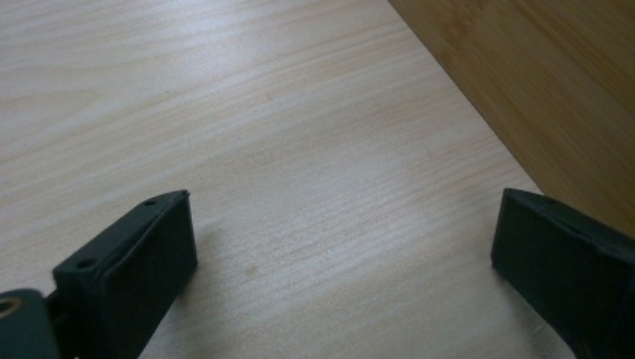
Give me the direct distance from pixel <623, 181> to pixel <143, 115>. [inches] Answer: 6.2 inches
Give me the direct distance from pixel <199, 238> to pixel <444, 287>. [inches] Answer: 3.1 inches
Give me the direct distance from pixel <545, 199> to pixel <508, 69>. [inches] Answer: 2.1 inches
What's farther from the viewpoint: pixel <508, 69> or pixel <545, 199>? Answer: pixel <508, 69>
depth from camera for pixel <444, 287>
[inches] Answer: 3.9 inches
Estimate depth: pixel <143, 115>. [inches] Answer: 4.9 inches
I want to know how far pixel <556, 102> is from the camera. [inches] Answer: 3.8 inches
